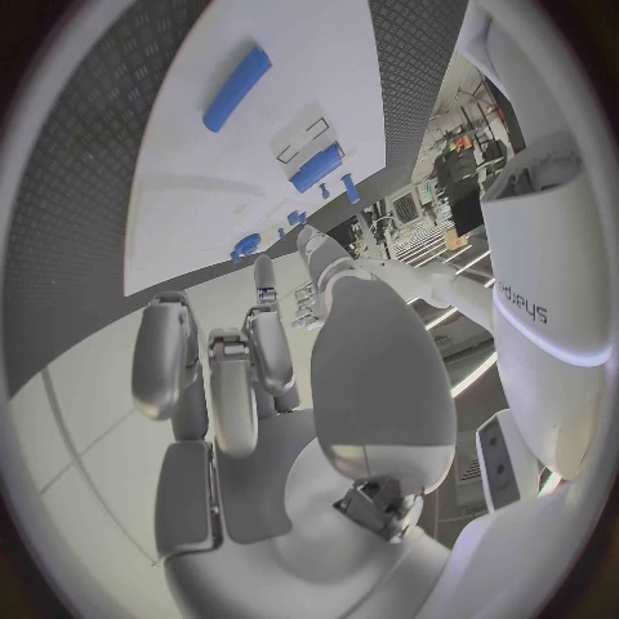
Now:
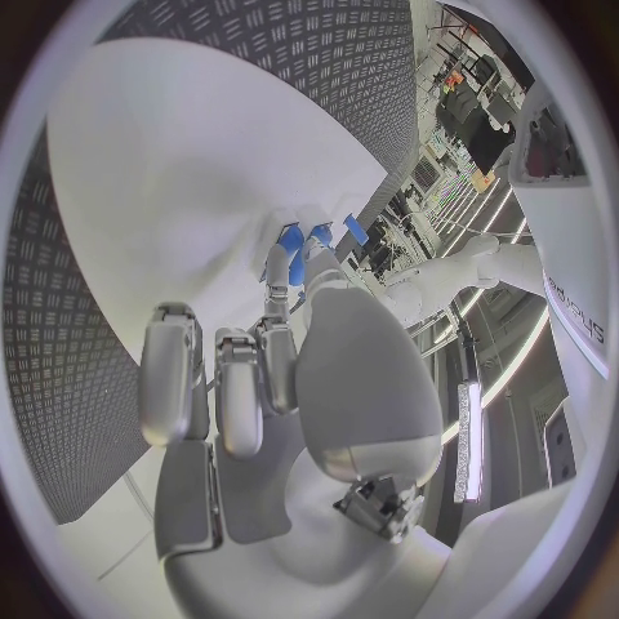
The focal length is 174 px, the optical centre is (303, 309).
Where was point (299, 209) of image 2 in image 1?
[329, 123]
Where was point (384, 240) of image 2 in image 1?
[354, 246]
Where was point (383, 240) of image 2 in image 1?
[353, 245]
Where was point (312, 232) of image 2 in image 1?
[333, 144]
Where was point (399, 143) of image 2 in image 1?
[403, 145]
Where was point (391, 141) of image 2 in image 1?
[400, 136]
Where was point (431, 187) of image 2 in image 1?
[407, 222]
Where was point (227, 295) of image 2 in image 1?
[247, 149]
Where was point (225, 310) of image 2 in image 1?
[234, 166]
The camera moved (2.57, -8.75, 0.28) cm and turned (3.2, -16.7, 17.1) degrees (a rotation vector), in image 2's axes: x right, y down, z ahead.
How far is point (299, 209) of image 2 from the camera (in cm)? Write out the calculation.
Match in image 1: (329, 123)
Lens distortion: too large to triangulate
Depth by eye ≈ 14.2 cm
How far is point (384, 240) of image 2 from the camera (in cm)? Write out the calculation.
Match in image 1: (354, 246)
Lens distortion: too large to triangulate
Depth by eye ≈ 161.5 cm
